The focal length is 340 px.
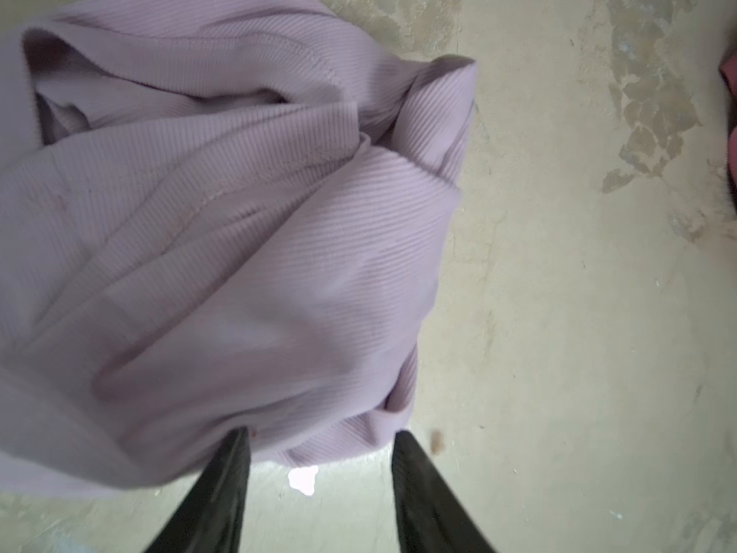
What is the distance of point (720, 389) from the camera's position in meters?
0.335

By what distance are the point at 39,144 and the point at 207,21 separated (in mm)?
79

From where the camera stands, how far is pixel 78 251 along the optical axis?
94mm

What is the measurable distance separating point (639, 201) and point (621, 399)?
0.138 m

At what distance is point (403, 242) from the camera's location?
0.343ft

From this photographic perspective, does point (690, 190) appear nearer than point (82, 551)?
No

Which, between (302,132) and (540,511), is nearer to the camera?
(302,132)

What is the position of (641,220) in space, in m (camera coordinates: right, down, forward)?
(0.200, -0.040, 0.280)

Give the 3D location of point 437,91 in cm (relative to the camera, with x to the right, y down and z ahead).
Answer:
(2.3, -6.0, 11.9)

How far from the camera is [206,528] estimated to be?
6.2 cm

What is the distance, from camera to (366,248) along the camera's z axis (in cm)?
9.8

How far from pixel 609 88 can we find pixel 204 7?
270mm

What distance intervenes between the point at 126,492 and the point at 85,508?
0.017 m

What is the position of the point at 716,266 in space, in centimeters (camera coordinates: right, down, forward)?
(28.4, -0.9, 32.2)

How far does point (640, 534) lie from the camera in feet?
0.995

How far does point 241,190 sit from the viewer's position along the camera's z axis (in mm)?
102

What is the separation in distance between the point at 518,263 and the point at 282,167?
0.180 m

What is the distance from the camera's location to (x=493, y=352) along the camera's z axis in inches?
9.11

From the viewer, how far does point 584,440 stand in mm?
271

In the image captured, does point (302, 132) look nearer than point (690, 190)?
Yes

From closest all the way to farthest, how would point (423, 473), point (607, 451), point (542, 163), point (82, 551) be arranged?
point (423, 473), point (82, 551), point (542, 163), point (607, 451)

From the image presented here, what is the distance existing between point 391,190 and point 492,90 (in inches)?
6.34

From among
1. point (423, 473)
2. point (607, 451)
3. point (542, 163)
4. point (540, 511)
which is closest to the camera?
point (423, 473)
